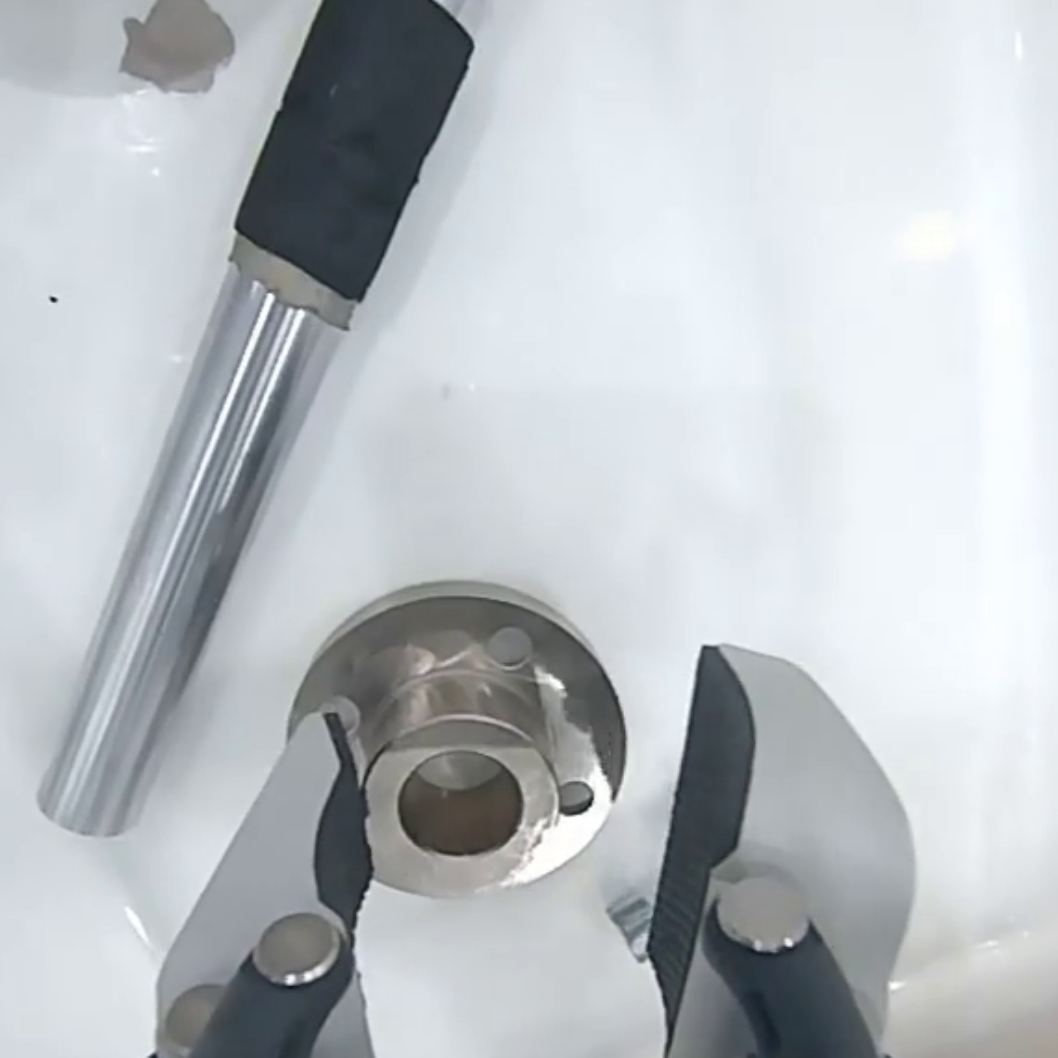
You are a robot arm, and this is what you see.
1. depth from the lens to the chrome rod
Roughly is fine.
0.12 m
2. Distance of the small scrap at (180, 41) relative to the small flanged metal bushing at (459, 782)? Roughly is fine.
0.11 m
